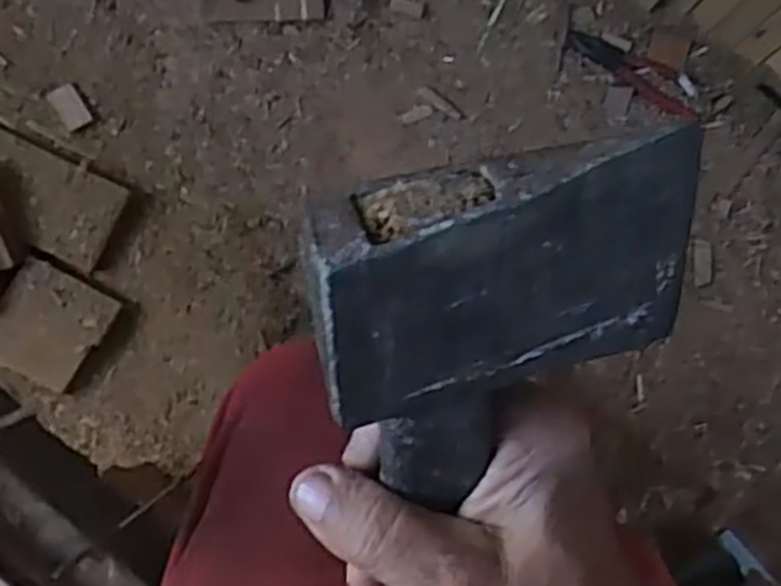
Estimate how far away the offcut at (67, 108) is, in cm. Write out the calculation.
Edges: (57, 87), (83, 127)
Physical size parallel to the image plane ≈ 5.6 cm
Apparent size = √((83 - 57)² + (127 - 87)²) = 48 px
Focal length ≈ 910 px
Depth = focal length · physical size / apparent size = 910 · 5.6 / 48 = 106.2 cm
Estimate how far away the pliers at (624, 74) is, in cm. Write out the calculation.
Edges: (567, 33), (698, 116)
Physical size parallel to the image plane ≈ 19.7 cm
Apparent size = √((698 - 567)² + (116 - 33)²) = 155 px
Depth = focal length · physical size / apparent size = 910 · 19.7 / 155 = 115.7 cm
